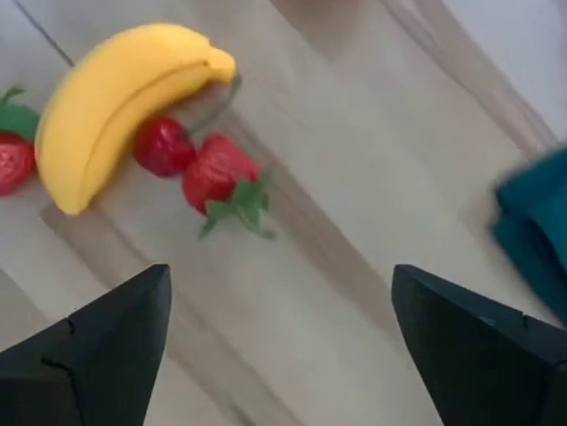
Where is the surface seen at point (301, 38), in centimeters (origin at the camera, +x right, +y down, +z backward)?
(0.8, -7.8, -18.4)

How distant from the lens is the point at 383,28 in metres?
0.18

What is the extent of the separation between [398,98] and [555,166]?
7.5 centimetres

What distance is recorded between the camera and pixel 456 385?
0.08m

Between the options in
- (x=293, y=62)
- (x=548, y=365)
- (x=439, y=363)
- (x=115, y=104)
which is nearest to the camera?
(x=548, y=365)

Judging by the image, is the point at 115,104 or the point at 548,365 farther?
the point at 115,104

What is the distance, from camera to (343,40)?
0.605 feet

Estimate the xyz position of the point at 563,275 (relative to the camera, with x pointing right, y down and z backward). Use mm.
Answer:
(120, 27, -182)

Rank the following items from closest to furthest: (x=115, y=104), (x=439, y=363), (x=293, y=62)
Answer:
1. (x=439, y=363)
2. (x=115, y=104)
3. (x=293, y=62)

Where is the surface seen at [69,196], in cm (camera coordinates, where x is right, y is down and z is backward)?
(-8.8, -0.7, -16.2)

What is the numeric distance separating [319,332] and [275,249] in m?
0.04

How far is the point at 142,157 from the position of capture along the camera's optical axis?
16.8cm

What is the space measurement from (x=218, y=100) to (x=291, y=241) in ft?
0.23

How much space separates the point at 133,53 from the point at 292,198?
0.09m

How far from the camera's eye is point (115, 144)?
0.16 meters

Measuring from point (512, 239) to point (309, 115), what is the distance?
4.14 inches

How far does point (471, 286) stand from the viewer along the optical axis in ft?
0.63

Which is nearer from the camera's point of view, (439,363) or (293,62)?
(439,363)

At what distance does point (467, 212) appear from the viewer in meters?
0.19

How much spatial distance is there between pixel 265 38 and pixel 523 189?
5.22 inches

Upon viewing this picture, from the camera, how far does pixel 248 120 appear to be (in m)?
0.18

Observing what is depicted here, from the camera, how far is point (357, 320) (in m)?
0.19
